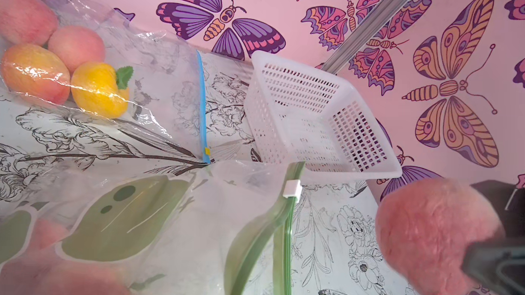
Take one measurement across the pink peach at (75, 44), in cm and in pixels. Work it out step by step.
Physical span ~ 5.6 cm
Edges: (60, 28), (90, 60)
Span in pixels = sqrt((90 - 60)**2 + (60 - 28)**2) = 44 px
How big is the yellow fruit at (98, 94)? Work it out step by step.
Physical span ~ 6.3 cm
Edges: (93, 112), (108, 64)
Span in pixels = sqrt((108 - 93)**2 + (112 - 64)**2) = 50 px
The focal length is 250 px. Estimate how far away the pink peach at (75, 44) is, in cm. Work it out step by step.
Depth = focal length * physical span / span in pixels = 250 * 5.6 / 44 = 31.8 cm
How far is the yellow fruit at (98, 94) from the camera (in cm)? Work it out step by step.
Depth = focal length * physical span / span in pixels = 250 * 6.3 / 50 = 31.5 cm
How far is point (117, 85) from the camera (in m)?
0.341
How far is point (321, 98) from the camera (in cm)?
64.9
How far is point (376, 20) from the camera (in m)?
0.674
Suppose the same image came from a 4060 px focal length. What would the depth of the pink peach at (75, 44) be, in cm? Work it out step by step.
Depth = focal length * physical span / span in pixels = 4060 * 5.6 / 44 = 516.7 cm
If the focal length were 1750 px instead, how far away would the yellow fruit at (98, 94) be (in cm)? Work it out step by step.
Depth = focal length * physical span / span in pixels = 1750 * 6.3 / 50 = 220.5 cm
